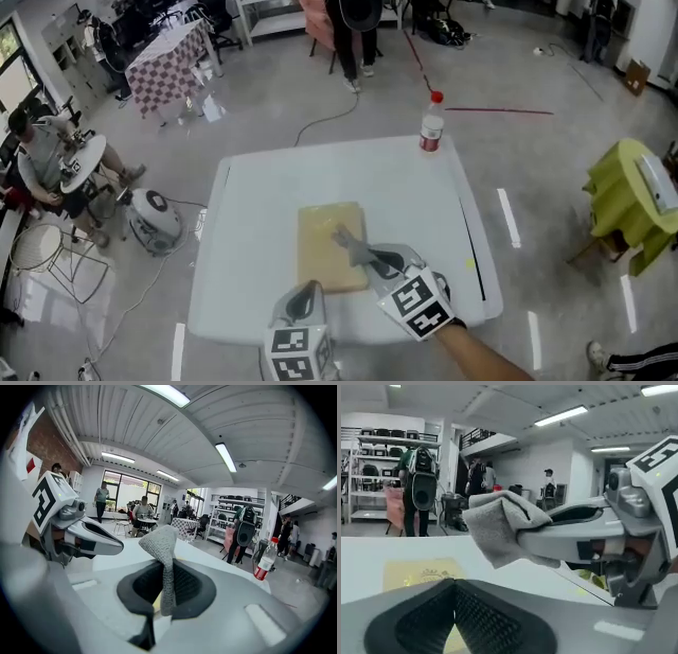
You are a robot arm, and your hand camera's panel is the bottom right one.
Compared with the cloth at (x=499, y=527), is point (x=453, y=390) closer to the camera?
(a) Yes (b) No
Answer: (b) No
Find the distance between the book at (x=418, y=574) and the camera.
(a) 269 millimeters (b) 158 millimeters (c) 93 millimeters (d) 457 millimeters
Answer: (a) 269 millimeters
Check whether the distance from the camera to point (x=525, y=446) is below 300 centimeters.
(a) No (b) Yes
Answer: (a) No
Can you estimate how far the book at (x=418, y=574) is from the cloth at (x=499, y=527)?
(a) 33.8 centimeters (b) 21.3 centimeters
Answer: (b) 21.3 centimeters
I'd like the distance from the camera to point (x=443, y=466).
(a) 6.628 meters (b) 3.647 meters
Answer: (b) 3.647 meters
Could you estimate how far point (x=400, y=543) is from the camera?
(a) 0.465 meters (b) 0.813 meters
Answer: (a) 0.465 meters
